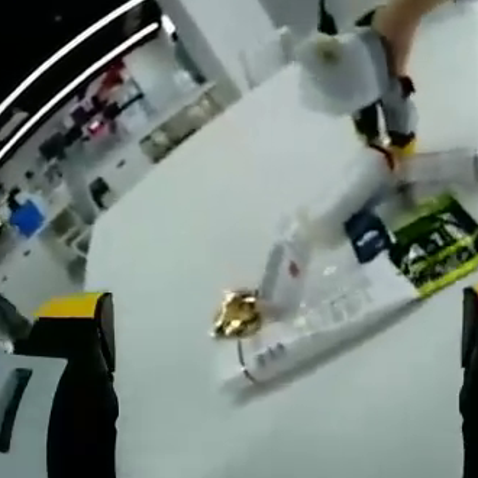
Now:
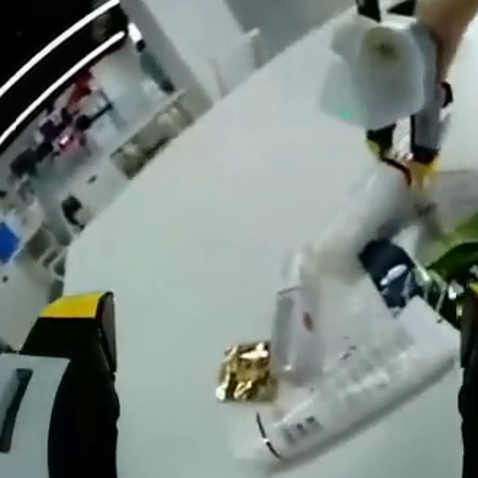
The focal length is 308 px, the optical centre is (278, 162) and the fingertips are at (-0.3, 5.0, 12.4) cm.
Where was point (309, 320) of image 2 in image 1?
[294, 269]
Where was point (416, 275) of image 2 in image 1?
[385, 239]
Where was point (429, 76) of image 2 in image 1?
[380, 73]
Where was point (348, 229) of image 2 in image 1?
[337, 202]
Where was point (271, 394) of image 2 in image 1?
[255, 330]
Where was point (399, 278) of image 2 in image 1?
[371, 241]
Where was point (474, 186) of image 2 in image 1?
[445, 167]
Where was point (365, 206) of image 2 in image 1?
[351, 181]
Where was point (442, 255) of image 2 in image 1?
[409, 223]
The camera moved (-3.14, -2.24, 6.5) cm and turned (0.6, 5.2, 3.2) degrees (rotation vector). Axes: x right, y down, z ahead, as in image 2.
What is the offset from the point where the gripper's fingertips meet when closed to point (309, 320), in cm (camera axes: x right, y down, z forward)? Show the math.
In image 1: (294, 269)
Lens distortion: too large to triangulate
Depth by eye ≈ 23.9 cm
Right of the camera ≈ 2.7 cm
Down from the camera ≈ 13.6 cm
From the fingertips = (right, down, depth) − fingertips = (2.7, 13.6, 23.9) − (-0.3, 5.0, 12.4) = (3.0, 8.6, 11.5) cm
Would closing now pinch that exact spot? no
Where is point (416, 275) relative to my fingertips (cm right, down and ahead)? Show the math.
In image 1: (385, 239)
Lens distortion: too large to triangulate
Depth by eye ≈ 22.5 cm
Right of the camera ≈ 11.5 cm
Down from the camera ≈ 9.4 cm
From the fingertips = (right, down, depth) − fingertips = (11.5, 9.4, 22.5) − (-0.3, 5.0, 12.4) = (11.8, 4.4, 10.1) cm
Would closing now pinch that exact spot? no
